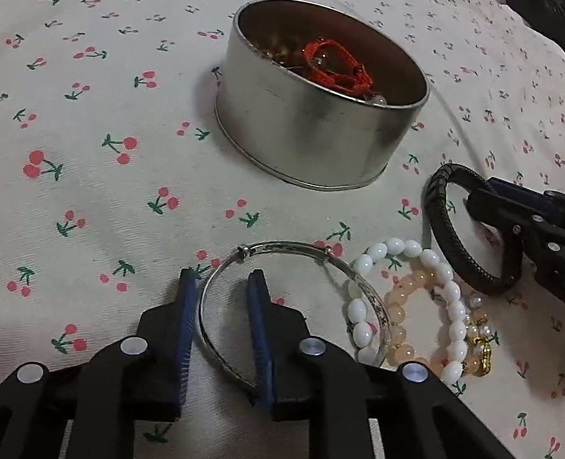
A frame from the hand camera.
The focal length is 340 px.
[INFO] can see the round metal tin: yes
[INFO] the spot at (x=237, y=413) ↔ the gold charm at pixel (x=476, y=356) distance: 0.104 meters
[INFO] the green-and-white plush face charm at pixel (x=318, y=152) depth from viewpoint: not found
